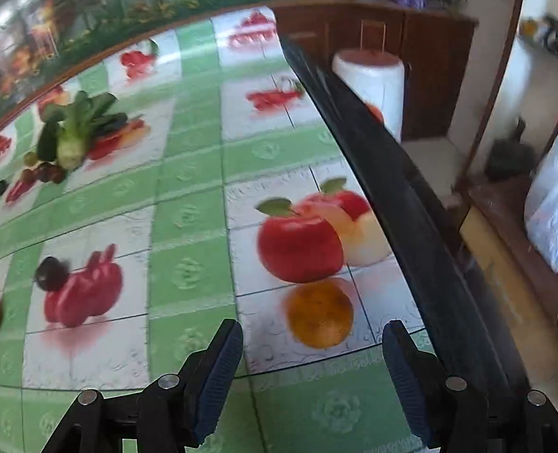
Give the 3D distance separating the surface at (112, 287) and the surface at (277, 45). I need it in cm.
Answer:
39.8 centimeters.
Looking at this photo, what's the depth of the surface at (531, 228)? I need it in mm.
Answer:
554 millimeters.
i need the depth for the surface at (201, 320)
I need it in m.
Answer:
0.155 meters.
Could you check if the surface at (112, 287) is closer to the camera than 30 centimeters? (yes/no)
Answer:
Yes.
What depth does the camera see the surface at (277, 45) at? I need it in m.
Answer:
0.389 meters.
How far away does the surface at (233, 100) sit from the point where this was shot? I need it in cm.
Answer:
31.1 centimeters.
